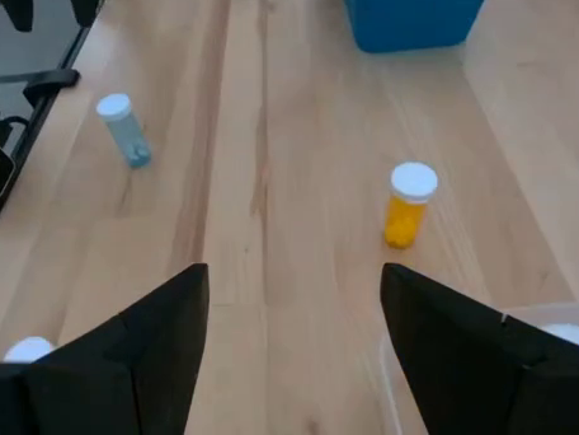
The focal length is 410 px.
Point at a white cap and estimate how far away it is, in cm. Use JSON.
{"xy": [414, 179], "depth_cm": 23.9}
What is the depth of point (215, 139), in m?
0.370
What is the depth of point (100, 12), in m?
0.558
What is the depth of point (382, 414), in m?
0.221
